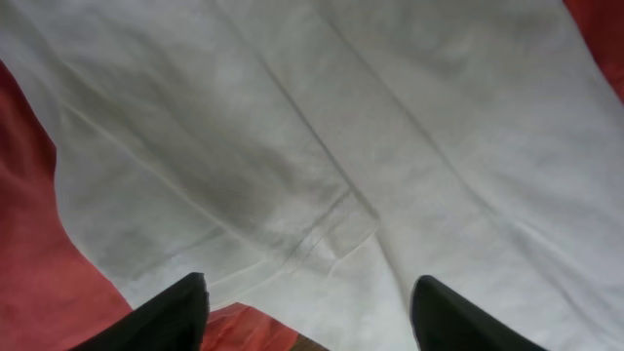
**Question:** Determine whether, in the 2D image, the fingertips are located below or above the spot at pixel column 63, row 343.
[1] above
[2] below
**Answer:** [1]

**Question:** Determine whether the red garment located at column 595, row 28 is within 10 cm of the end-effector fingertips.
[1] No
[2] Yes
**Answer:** [1]

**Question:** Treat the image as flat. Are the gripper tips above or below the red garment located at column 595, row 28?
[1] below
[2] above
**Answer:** [1]

